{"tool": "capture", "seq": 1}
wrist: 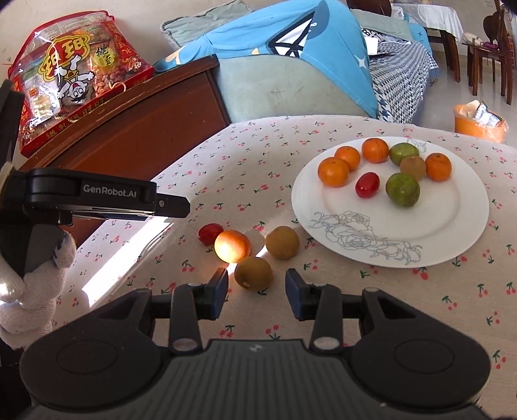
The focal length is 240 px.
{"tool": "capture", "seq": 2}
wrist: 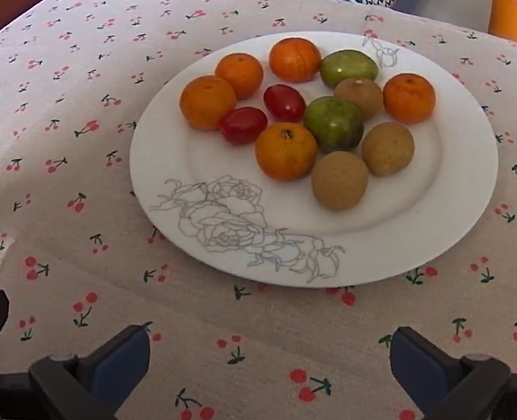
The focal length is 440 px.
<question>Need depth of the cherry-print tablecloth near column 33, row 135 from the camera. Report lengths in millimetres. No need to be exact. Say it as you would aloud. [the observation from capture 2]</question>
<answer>Two hundred eighty-four millimetres</answer>
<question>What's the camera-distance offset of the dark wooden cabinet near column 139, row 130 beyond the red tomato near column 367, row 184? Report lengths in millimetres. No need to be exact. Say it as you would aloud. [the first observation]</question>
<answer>One hundred seventy millimetres</answer>
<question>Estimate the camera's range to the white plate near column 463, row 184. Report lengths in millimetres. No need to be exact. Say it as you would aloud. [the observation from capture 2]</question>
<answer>Two hundred twelve millimetres</answer>
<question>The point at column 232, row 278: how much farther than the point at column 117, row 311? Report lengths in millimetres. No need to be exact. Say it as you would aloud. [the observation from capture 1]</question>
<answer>One hundred thirty-one millimetres</answer>
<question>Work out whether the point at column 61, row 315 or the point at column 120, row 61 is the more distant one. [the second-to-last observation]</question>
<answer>The point at column 120, row 61</answer>
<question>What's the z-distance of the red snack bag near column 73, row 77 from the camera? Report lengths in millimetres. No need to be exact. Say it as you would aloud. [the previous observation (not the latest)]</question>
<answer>Three hundred seventy-two millimetres</answer>
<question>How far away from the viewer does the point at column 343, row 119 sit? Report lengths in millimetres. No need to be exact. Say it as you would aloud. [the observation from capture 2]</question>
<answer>Two hundred twenty-four millimetres</answer>
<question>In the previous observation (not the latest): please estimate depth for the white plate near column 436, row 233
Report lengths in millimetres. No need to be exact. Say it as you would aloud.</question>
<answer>One hundred fifty-three millimetres</answer>
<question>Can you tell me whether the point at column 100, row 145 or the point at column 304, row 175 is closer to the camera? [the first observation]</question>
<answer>The point at column 304, row 175</answer>
